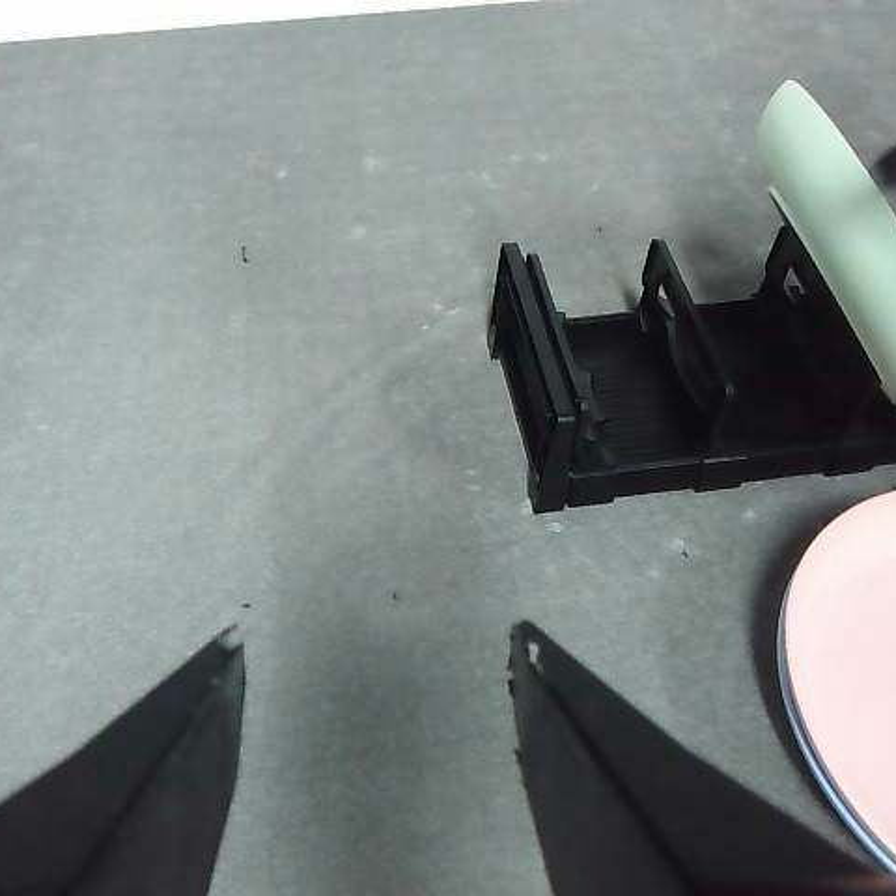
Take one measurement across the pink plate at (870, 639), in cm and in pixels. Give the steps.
Actual size ~ 15.0 cm
Edge pixels: (870, 499), (870, 848)
Size in the image = 848 - 499 = 349 px
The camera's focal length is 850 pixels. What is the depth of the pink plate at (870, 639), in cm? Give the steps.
Depth = focal length * actual size / size in the image = 850 * 15.0 / 349 = 36.5 cm
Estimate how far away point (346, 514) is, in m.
0.438
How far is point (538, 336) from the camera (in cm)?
40.1
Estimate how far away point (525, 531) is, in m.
0.430
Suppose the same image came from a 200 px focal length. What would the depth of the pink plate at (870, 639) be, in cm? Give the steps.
Depth = focal length * actual size / size in the image = 200 * 15.0 / 349 = 8.6 cm
